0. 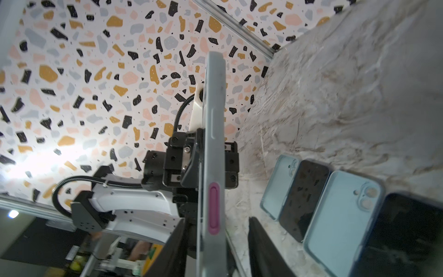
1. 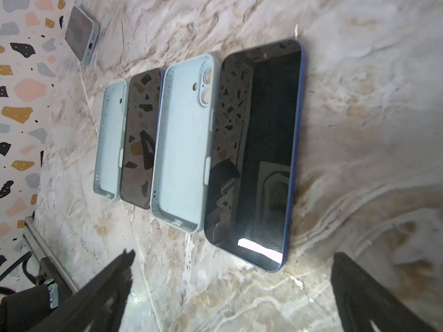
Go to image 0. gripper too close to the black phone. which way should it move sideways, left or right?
left
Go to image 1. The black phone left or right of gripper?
left
